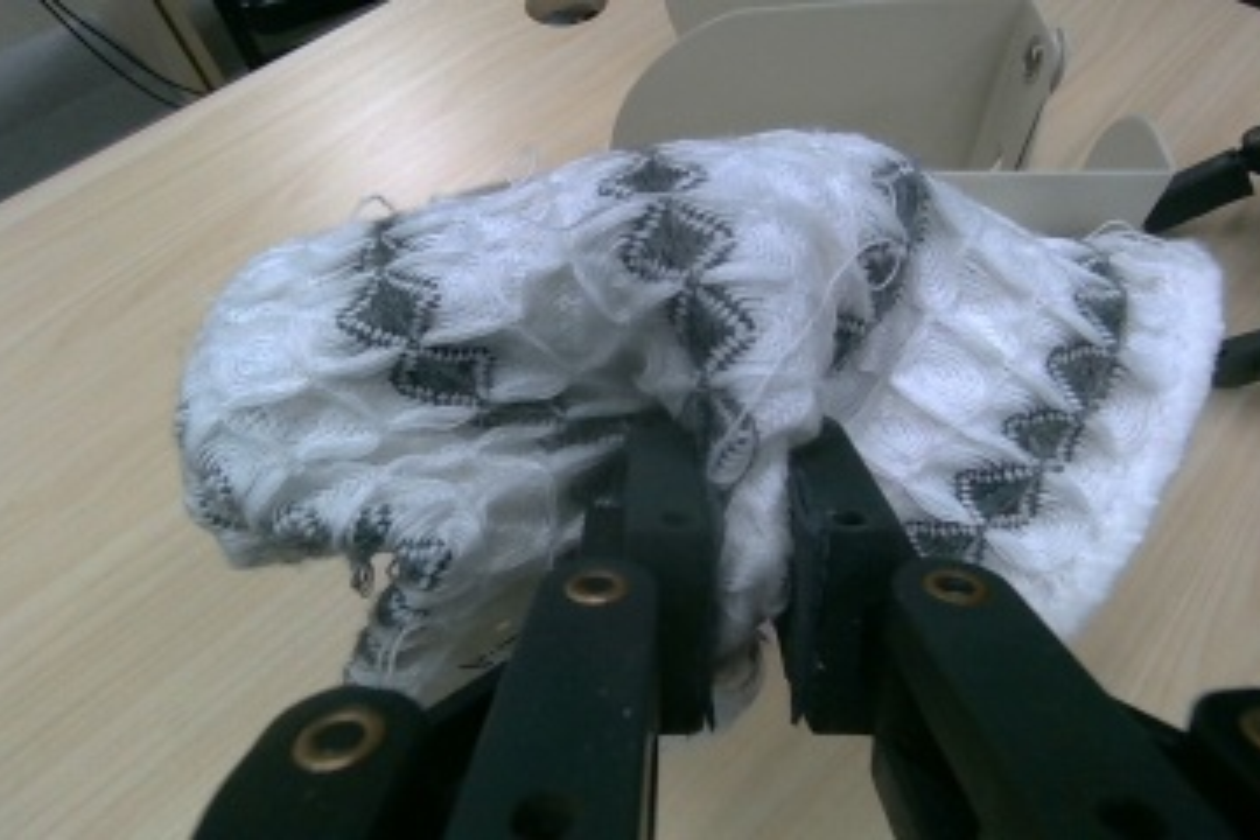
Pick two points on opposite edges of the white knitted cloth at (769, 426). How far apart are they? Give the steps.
Physical span: about 13.7 cm
Opposite edges: (183, 487), (1210, 381)
Apparent span = sqrt((1210 - 183)^2 + (487 - 381)^2) = 1032 px
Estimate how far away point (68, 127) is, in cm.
139.0
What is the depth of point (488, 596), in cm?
9.2
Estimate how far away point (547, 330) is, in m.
0.090
